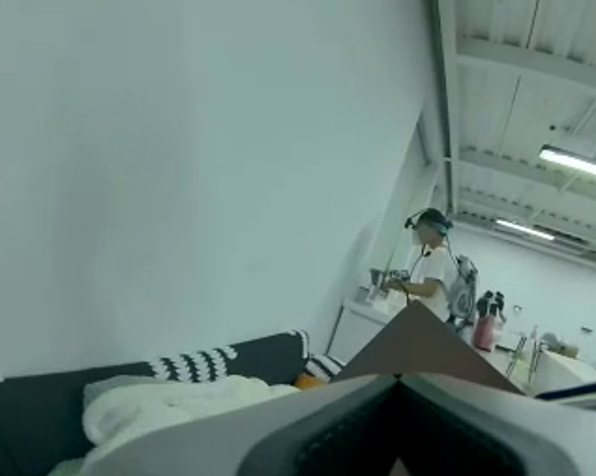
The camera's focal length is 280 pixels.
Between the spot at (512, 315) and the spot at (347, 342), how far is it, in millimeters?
Looks like 3736 mm.
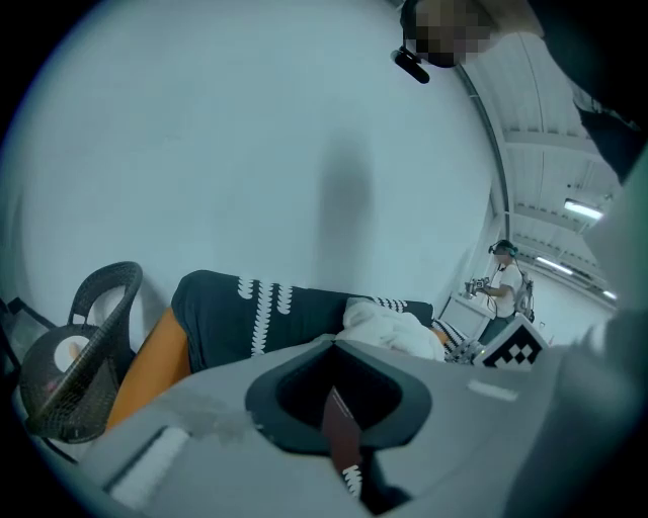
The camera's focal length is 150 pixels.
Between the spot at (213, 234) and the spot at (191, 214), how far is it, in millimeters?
Looks like 85 mm.
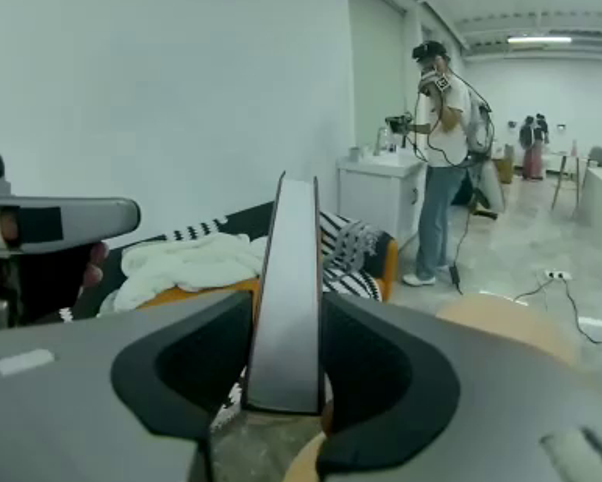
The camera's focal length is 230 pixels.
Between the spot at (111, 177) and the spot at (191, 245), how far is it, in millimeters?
Looks like 422 mm.
